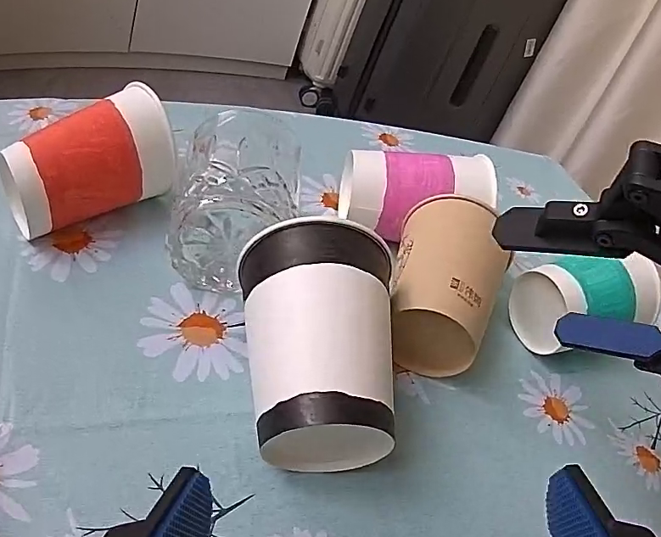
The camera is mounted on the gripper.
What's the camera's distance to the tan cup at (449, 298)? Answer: 245 mm.
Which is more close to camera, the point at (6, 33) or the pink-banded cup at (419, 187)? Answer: The pink-banded cup at (419, 187).
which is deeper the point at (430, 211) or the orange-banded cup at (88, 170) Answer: The point at (430, 211).
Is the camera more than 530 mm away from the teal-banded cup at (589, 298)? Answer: No.
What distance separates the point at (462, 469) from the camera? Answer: 235 mm.
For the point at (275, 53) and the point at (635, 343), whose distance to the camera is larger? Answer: The point at (275, 53).
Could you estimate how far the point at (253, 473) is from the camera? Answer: 206 mm.
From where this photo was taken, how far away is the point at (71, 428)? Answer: 195 mm.
